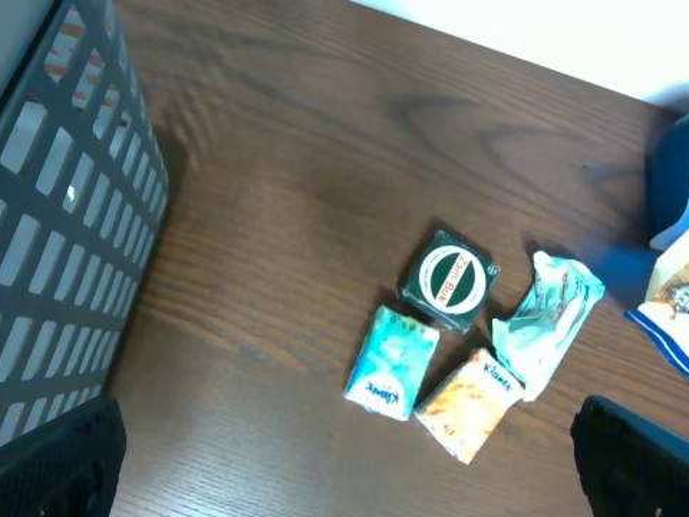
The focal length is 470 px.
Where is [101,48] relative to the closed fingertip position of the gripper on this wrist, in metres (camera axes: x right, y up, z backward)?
(-0.099, 0.120, -0.094)

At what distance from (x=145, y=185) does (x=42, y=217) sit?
0.119 m

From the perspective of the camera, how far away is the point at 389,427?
373mm

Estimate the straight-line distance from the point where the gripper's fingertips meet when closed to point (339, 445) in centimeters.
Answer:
29.3

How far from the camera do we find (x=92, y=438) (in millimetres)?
88

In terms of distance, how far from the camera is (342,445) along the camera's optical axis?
1.200ft

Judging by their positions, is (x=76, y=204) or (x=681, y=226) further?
(x=681, y=226)

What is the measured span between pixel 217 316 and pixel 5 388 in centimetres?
19.7

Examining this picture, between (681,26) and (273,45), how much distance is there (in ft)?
1.151

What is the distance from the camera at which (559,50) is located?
1.447 ft

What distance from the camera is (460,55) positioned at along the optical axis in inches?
18.06

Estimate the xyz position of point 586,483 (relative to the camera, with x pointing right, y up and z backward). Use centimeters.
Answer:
(4.6, -4.3, -8.8)

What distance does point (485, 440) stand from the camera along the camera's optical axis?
1.241ft

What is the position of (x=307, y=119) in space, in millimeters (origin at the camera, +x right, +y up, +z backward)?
(-34, 127, -426)

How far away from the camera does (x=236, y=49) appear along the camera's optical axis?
0.436 metres

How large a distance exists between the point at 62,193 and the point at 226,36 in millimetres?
310

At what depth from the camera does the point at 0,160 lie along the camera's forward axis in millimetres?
155

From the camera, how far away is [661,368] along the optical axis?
407 millimetres

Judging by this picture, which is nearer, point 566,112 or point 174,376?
point 174,376

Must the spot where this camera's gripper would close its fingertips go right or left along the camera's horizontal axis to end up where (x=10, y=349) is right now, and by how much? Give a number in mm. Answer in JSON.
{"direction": "left", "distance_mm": 131}

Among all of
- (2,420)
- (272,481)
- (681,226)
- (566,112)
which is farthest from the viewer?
(566,112)

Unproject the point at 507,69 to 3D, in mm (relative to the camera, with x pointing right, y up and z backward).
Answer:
(161, 187, -460)

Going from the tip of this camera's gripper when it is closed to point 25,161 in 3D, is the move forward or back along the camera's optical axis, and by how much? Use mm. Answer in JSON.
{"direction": "forward", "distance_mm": 63}

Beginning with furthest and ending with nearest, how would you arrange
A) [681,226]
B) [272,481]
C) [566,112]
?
[566,112], [681,226], [272,481]

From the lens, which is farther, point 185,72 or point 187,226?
point 185,72

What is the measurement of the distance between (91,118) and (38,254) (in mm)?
60

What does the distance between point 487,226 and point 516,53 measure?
0.184m
